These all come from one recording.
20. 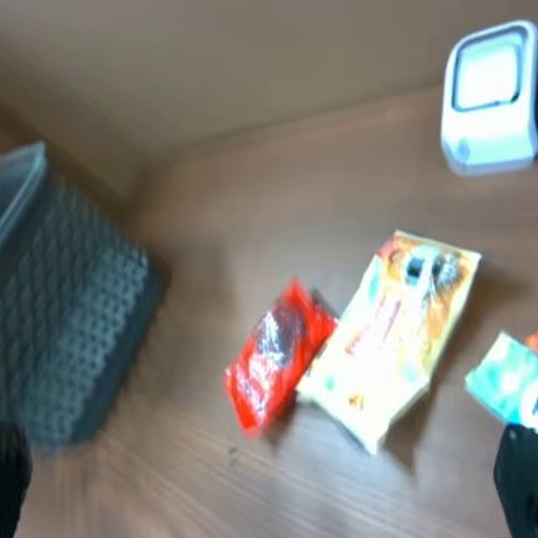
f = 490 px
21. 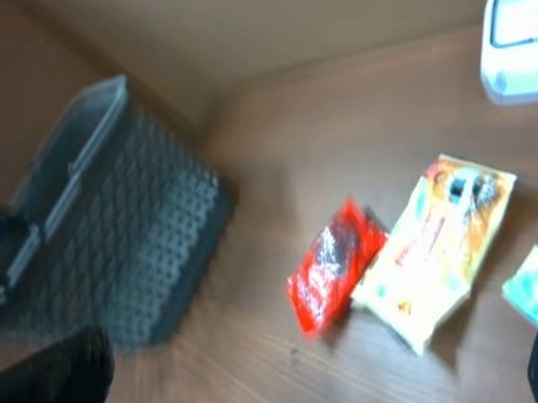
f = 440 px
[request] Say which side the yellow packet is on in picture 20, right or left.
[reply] Right
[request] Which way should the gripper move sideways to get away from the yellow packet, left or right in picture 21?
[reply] Left
